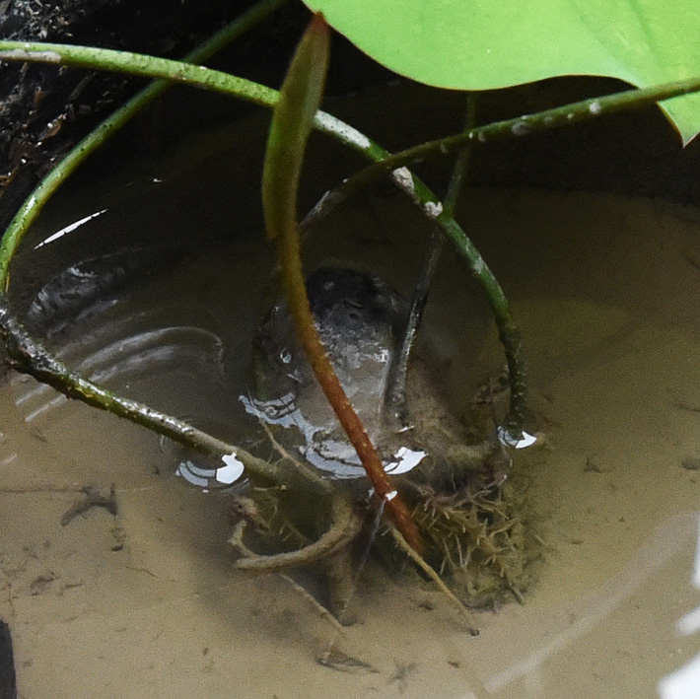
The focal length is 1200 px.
### Determine the length of the reddish-brown stem at (290, 254). Measure in centimeters.
20.0

